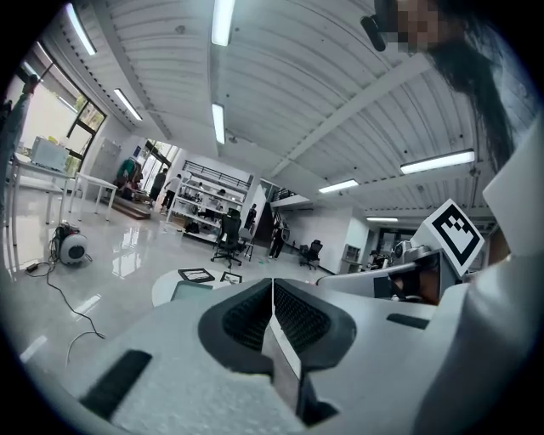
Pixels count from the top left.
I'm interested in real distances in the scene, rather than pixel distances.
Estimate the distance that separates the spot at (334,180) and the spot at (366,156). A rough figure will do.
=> approx. 1.4 m
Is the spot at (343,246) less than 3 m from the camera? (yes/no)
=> no
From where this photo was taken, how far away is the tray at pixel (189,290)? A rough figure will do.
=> approx. 0.4 m
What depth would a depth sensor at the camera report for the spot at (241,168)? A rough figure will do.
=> approx. 4.0 m
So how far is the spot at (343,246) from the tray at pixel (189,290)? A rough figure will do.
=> approx. 4.9 m
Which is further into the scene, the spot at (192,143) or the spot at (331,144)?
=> the spot at (192,143)
